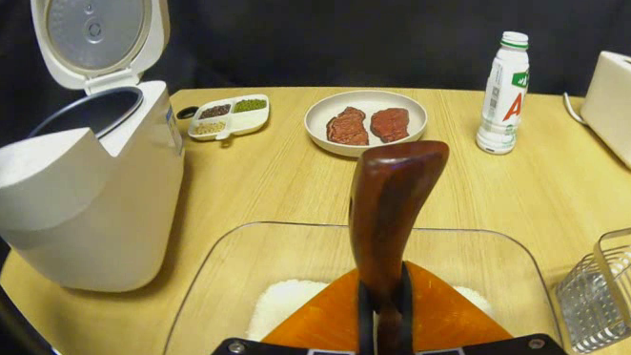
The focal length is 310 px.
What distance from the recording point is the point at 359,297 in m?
0.12

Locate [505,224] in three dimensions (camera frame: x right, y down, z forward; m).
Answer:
(0.206, 0.068, 0.290)

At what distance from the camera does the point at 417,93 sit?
604 millimetres

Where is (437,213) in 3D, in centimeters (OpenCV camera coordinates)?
(13.6, 5.0, 32.8)

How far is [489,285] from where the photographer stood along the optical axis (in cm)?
23.5

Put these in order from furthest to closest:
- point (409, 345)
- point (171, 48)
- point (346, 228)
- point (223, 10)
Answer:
point (171, 48)
point (223, 10)
point (346, 228)
point (409, 345)

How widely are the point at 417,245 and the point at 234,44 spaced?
2.437 ft

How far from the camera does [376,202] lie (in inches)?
3.46

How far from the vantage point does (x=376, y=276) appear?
0.11 metres

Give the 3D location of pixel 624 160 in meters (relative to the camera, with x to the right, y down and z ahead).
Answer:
(0.466, -0.004, 0.288)

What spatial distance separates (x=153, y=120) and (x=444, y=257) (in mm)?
338

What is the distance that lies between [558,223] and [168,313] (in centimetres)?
43.6

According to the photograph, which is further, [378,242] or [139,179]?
[139,179]

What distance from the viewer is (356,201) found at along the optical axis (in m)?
0.09

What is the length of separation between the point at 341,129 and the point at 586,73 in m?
0.68

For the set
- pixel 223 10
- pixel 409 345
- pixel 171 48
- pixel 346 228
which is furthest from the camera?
pixel 171 48

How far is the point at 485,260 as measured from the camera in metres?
0.26

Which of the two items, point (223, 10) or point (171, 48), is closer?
point (223, 10)

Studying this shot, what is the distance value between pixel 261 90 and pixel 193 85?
0.34 metres

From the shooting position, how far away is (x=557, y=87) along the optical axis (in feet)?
1.87

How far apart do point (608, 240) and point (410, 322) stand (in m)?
0.32

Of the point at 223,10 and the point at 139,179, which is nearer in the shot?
the point at 139,179

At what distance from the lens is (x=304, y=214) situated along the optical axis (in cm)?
36.0
